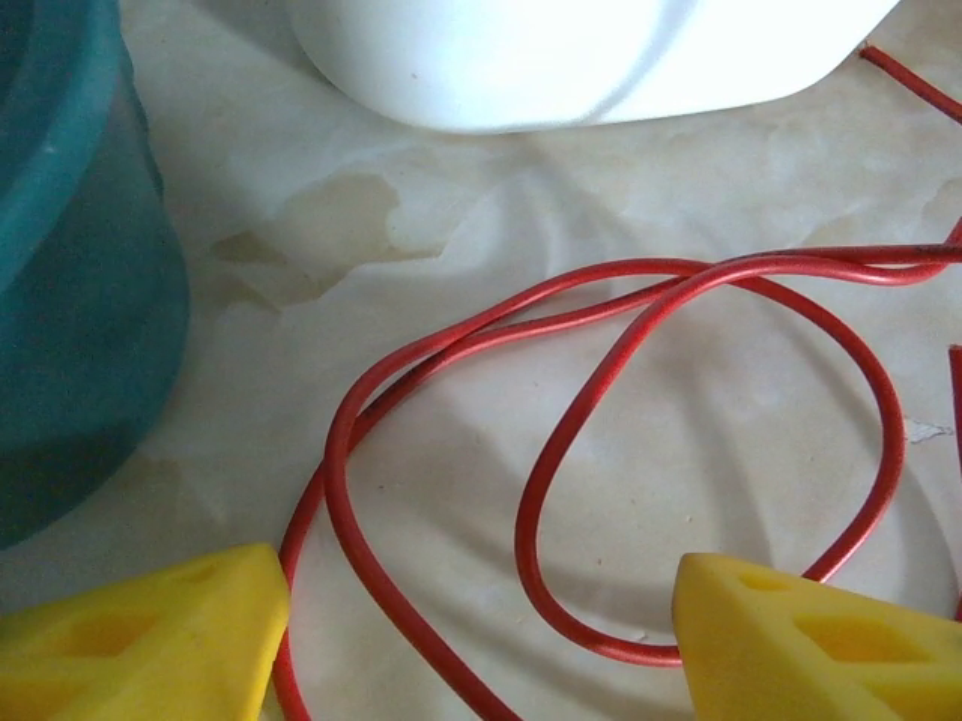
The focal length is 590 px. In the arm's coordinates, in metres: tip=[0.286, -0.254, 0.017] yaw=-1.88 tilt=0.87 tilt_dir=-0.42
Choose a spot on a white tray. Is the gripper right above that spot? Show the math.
White tray: pixel (571, 60)
Going straight down, the gripper lands at: (470, 583)
Gap right in the image ≈ 0.014 m
Gap up in the image ≈ 0.091 m
Image right, in the arm's axes = (cos(yaw), sin(yaw)) = (cos(-1.88), sin(-1.88)) = (-0.304, -0.953)
Image up, in the arm's axes = (-sin(yaw), cos(yaw)) = (0.953, -0.304)
Move = gap right * image right + gap up * image up = 0.014 * (-0.304, -0.953) + 0.091 * (0.953, -0.304) = (0.082, -0.041) m
Goal = tip + move = (0.286, -0.254) + (0.082, -0.041) = (0.368, -0.295) m
Length of the move = sqrt(0.082^2 + (-0.041)^2) = 0.092 m
Lined up (within 0.02 m)? 0.092 >= 0.02, so no
